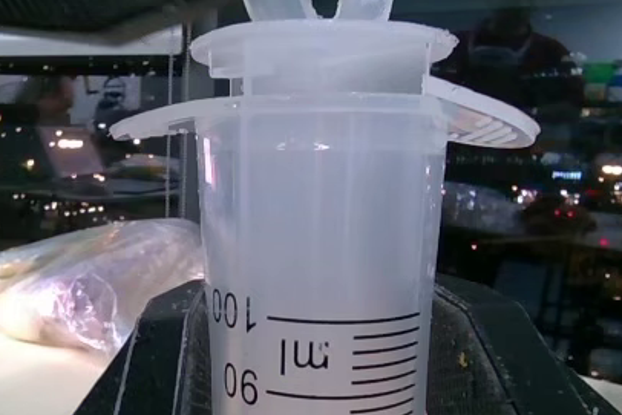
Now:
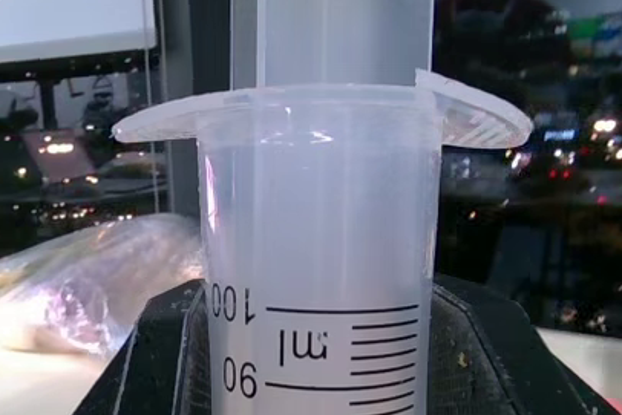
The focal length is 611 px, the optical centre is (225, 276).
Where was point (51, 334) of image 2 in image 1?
[58, 327]
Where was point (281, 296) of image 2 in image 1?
moved
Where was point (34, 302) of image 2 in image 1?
[44, 294]
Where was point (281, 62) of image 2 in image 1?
moved
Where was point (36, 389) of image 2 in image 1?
[38, 381]
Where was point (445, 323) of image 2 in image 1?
on the gripper
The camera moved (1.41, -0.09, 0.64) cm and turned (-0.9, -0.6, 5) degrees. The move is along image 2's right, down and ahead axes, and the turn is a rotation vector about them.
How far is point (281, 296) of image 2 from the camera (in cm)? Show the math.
Same point in image 1: it moved, so can't triangulate
Depth by eye ≈ 8.0 cm
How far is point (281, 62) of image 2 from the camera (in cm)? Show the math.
Same point in image 1: it moved, so can't triangulate
Depth by eye ≈ 8.4 cm
